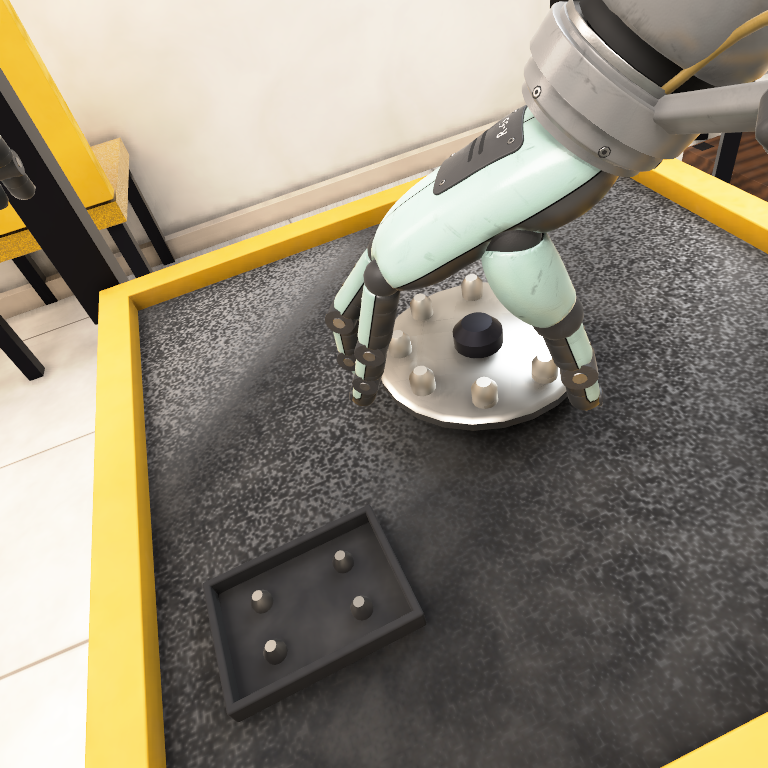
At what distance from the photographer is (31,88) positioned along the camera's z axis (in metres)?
1.27

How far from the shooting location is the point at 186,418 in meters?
0.59

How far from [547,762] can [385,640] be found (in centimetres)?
11.8

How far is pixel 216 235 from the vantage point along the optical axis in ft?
6.97

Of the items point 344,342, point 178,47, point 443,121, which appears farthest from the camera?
point 443,121

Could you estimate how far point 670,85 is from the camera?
0.553 feet

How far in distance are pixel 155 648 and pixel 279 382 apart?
0.906 feet

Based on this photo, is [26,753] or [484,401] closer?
[484,401]

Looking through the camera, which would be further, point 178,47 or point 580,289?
point 178,47

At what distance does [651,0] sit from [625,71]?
0.76 inches

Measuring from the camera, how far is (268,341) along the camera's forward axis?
657 millimetres

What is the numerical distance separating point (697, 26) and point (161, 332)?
0.67 meters

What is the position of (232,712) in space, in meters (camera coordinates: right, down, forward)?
(-0.096, 0.209, 0.362)

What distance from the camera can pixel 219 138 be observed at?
1.98m

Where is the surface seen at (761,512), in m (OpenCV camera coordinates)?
(0.270, 0.092, 0.407)

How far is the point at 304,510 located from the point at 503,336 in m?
0.24

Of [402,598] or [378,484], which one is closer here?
[402,598]

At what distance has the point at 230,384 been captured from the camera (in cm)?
61.6

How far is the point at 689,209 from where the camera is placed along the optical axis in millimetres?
681

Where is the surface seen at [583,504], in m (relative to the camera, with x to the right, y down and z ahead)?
(0.153, 0.093, 0.437)

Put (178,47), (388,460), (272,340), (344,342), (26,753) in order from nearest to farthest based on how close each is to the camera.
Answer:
(344,342)
(388,460)
(272,340)
(26,753)
(178,47)

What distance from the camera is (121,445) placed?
21.42 inches

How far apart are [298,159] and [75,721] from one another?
1823 mm
